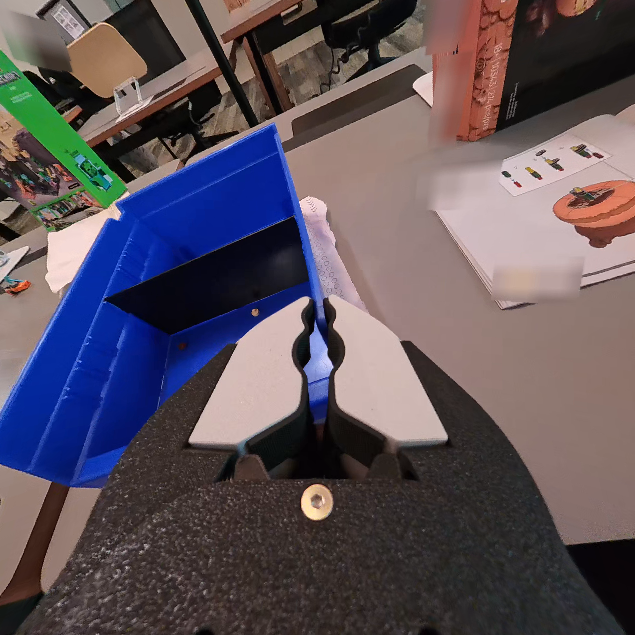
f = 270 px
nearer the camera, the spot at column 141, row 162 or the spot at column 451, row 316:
spot at column 451, row 316
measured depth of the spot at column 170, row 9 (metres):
3.26
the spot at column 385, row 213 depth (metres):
0.31
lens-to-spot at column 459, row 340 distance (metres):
0.21
